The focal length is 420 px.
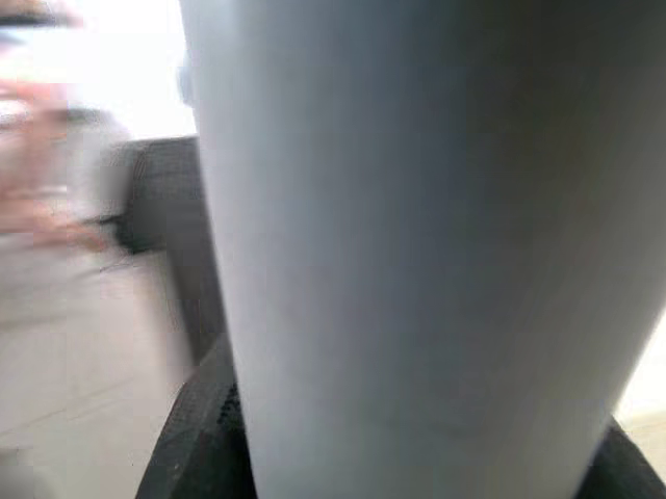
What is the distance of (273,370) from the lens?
2.37 inches

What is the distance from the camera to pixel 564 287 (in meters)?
0.046

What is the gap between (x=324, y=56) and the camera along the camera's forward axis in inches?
1.62

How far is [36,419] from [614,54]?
3.300 ft

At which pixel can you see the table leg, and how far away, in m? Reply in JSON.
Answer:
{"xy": [416, 239], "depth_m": 0.045}

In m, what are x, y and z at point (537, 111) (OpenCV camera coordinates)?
(0.019, -0.012, 0.039)

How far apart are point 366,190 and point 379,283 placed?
11 mm

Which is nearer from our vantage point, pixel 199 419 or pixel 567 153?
pixel 567 153

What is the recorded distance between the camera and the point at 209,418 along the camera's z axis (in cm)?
6.1

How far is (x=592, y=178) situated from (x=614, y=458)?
4.7 cm

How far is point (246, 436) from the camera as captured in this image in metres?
0.065

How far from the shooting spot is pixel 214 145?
5.4 centimetres

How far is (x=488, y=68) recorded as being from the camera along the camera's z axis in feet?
0.125

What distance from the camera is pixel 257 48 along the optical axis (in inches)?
1.73

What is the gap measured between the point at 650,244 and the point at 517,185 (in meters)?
0.020

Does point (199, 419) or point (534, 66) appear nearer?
point (534, 66)

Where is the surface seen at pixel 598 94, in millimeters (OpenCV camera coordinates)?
(25, -14, 39)
